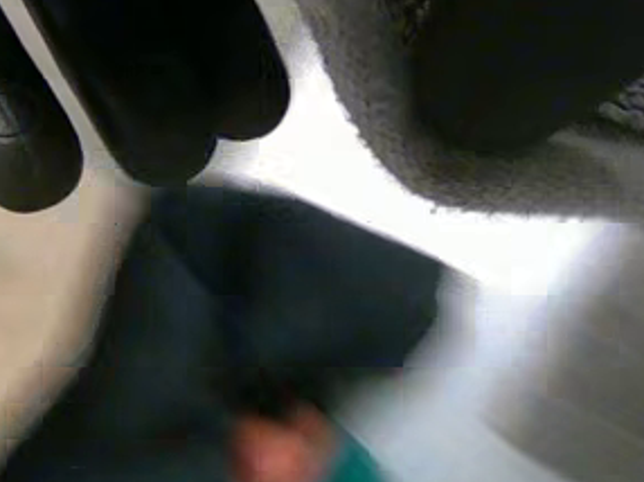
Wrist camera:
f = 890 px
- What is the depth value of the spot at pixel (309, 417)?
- 300 mm
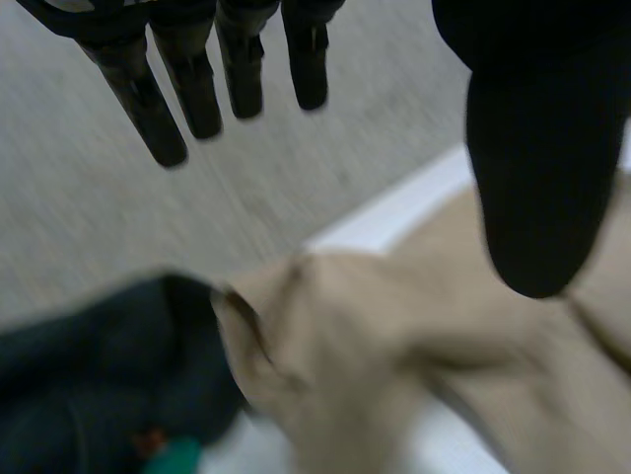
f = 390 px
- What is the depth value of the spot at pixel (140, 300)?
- 271 mm
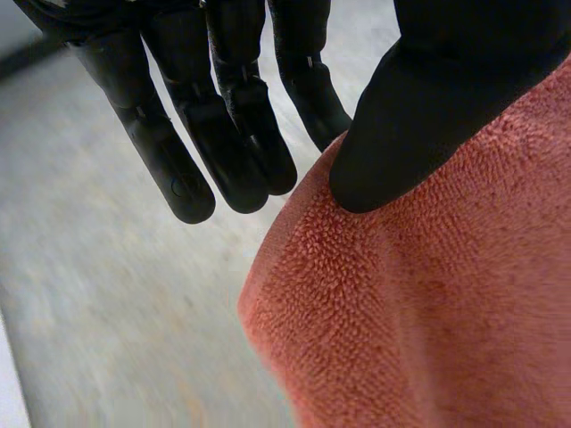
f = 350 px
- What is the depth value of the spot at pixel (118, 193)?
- 777 mm
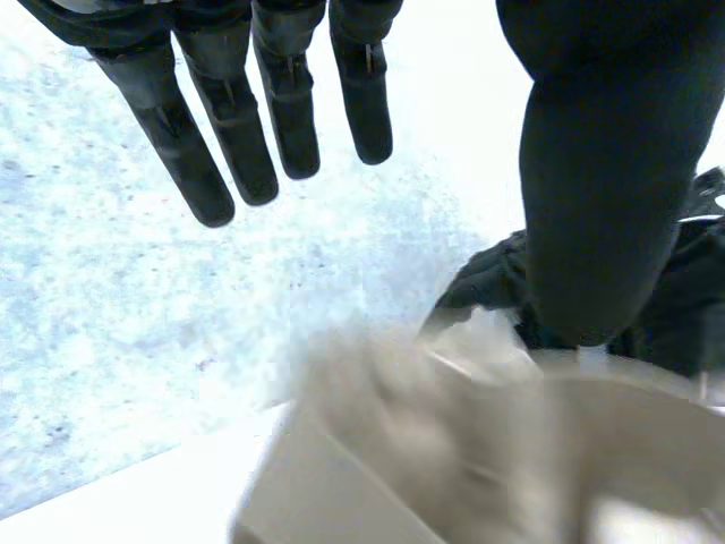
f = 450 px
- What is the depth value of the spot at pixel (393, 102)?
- 1210 mm
